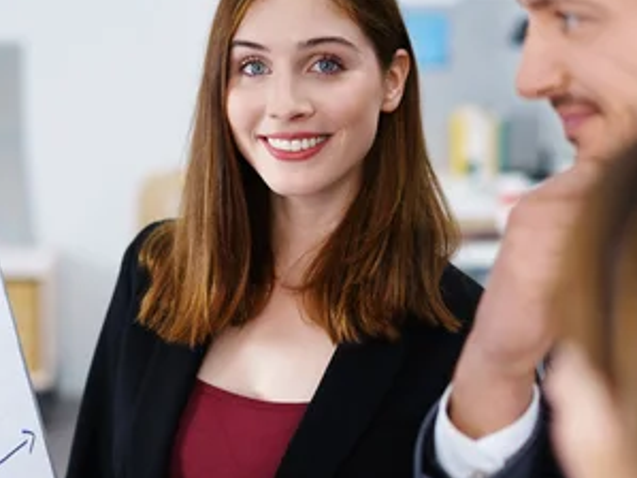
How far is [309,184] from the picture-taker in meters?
1.50

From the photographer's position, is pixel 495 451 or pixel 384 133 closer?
pixel 495 451

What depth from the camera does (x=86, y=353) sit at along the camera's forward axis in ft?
14.8

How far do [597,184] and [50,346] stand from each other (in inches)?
147

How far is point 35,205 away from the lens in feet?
14.5

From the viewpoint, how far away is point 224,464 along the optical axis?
1476 millimetres

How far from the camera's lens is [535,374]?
111cm

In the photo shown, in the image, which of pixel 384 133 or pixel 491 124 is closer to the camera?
pixel 384 133

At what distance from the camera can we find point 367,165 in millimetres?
1604

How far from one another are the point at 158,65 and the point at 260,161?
115 inches

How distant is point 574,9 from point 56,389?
12.3 feet

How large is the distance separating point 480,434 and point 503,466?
0.04 m

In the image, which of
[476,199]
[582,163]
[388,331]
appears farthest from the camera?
[476,199]

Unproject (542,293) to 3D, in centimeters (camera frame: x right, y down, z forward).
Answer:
(18, 4, 103)

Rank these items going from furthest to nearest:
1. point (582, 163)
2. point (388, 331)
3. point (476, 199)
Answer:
point (476, 199) → point (388, 331) → point (582, 163)

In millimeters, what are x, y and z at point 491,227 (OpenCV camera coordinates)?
(529, -36, 3913)

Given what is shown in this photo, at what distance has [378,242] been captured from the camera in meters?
1.56

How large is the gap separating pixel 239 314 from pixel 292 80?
11.8 inches

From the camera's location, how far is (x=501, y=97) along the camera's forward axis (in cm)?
450

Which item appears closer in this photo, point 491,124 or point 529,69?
point 529,69

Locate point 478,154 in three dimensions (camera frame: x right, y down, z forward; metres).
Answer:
(0.54, -0.28, 4.30)

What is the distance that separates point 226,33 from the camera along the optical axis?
1.52 metres

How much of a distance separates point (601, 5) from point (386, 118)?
620mm
